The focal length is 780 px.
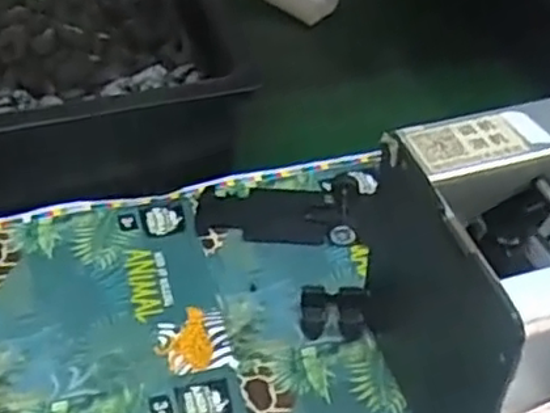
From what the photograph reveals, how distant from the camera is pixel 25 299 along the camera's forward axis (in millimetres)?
478

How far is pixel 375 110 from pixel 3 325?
1.228 ft

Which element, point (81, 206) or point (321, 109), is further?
point (321, 109)

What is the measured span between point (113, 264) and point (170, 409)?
113 mm

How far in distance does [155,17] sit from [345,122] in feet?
0.608

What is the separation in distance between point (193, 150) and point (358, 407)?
249mm

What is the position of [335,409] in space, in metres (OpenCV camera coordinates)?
(0.033, 0.110, 0.423)

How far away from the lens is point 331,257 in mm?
500

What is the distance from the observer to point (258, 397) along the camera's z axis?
1.403 feet

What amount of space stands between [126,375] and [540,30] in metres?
0.403

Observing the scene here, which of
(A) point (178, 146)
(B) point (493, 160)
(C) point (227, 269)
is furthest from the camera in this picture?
(A) point (178, 146)

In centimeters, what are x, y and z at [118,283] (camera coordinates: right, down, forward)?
(-9.7, 4.8, 48.3)

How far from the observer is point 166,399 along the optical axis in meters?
0.426

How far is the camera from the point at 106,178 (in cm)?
58.1

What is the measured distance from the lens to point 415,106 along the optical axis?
0.695 m

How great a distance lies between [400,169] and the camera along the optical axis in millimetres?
356

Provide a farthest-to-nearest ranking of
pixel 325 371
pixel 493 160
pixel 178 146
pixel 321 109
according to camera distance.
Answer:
pixel 321 109
pixel 178 146
pixel 325 371
pixel 493 160

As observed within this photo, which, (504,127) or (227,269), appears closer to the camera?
(504,127)

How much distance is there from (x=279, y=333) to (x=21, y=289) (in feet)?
0.535

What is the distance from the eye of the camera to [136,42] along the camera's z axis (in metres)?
0.600

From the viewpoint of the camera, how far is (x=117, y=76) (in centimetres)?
56.7

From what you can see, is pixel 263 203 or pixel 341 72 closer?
pixel 263 203

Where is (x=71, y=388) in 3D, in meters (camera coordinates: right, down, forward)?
(-0.113, 0.101, 0.432)
